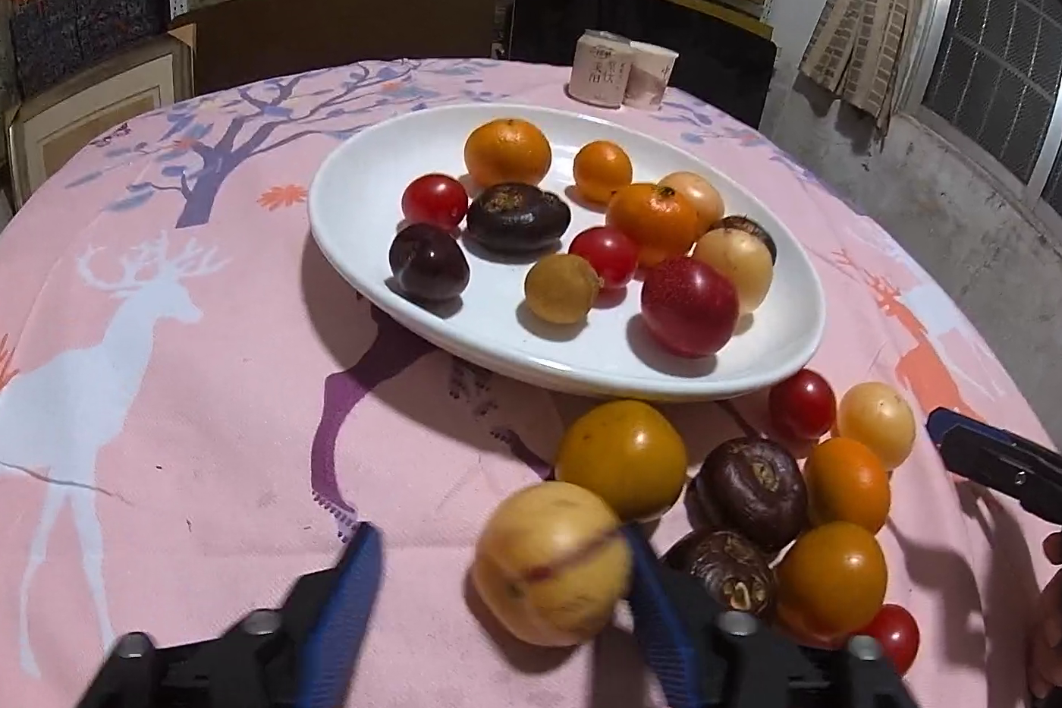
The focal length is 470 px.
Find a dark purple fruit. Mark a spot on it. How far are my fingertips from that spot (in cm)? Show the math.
Where the fingertips would meet: pixel (497, 537), depth ≈ 13.1 cm
Dark purple fruit: pixel (430, 266), depth ≈ 15.6 cm
Forward = object depth - fingertip depth = 15.6 - 13.1 = 2.5 cm
Right of the fingertips ≈ -2.3 cm
Down from the fingertips ≈ -8.7 cm
Distance = √(forward² + right² + down²) = √(2.5² + (-2.3)² + (-8.7)²) = 9.3 cm
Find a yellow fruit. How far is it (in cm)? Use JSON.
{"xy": [552, 554], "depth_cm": 9.7}
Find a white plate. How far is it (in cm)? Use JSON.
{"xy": [611, 356], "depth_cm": 17.2}
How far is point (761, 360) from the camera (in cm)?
16.8
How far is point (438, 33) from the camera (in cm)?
95.0
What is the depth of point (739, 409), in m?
0.174
